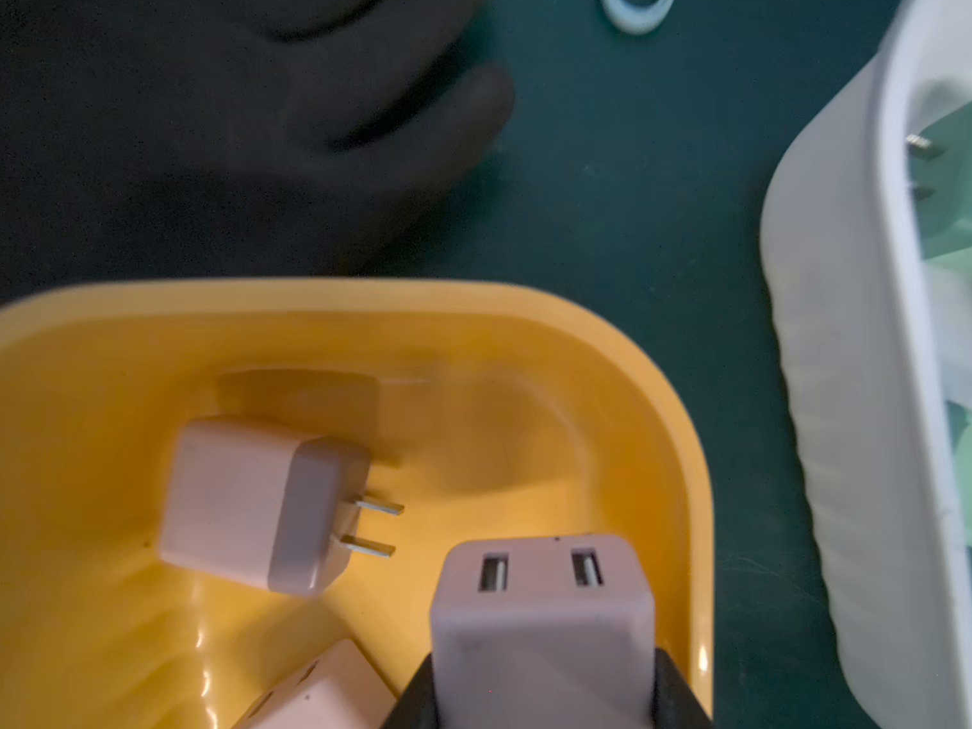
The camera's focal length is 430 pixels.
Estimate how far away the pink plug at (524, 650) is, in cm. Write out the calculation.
True size ≈ 3.7 cm
Edges: (432, 650), (654, 650)
Size in pixels = 654 − 432 = 222 px
Distance = focal length × true size ÷ size in pixels = 430 × 3.7 ÷ 222 = 7.2 cm
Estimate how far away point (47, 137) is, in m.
0.105
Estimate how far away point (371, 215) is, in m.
0.118
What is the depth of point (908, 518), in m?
0.104
